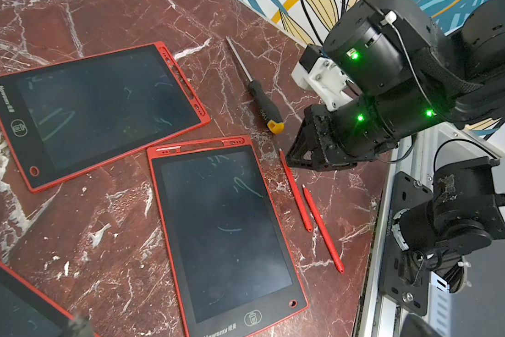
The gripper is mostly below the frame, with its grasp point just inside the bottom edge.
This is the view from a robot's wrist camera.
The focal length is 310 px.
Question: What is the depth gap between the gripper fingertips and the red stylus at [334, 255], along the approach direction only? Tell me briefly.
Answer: Still 244 mm.

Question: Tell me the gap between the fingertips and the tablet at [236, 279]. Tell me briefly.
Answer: 266 mm.

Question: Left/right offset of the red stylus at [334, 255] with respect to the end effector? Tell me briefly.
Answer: It's 117 mm to the right.

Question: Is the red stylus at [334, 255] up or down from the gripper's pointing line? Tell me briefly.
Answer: You'd move down.

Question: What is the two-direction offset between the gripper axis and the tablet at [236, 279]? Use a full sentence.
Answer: It's 11 mm to the left and 188 mm down in the gripper's frame.

